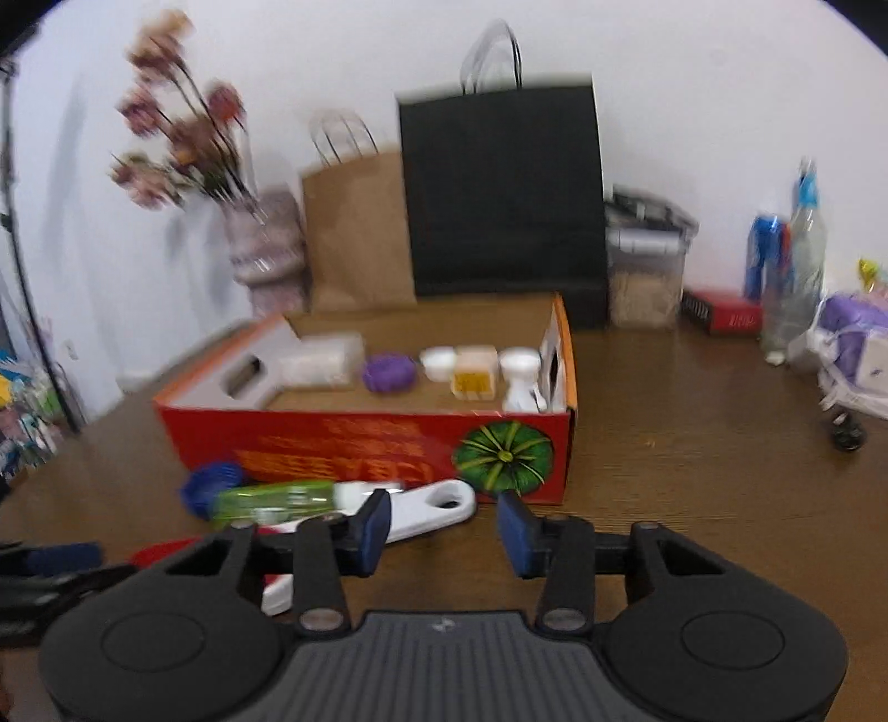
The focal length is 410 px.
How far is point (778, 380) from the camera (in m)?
0.348
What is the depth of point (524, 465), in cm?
24.0
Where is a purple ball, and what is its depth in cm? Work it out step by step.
Position in the image: (387, 372)
Edges: (363, 375), (416, 372)
Span in pixels = sqrt((416 - 363)**2 + (375 - 372)**2) = 53 px
Physical span ~ 5.4 cm
Depth = focal length * physical span / span in pixels = 410 * 5.4 / 53 = 41.8 cm
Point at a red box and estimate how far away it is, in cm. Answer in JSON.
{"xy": [408, 445], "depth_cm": 24.9}
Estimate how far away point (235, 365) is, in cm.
39.2
